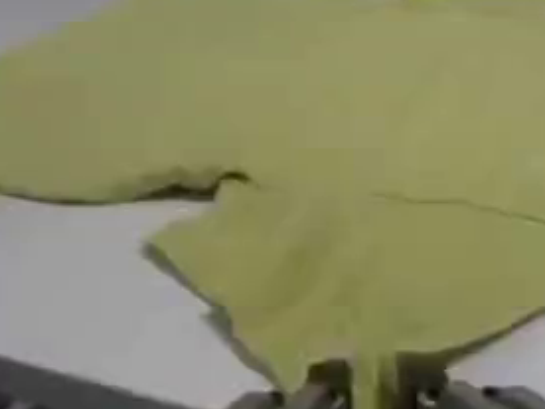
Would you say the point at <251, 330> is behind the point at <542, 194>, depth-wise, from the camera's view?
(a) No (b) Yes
(a) No
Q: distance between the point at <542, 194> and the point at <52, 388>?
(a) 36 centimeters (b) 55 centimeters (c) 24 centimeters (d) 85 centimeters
(c) 24 centimeters
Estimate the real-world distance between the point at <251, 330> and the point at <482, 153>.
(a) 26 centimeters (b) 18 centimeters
(b) 18 centimeters
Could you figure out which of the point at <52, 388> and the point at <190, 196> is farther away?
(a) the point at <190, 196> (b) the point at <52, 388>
(a) the point at <190, 196>
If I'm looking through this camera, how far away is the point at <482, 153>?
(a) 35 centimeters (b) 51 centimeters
(a) 35 centimeters
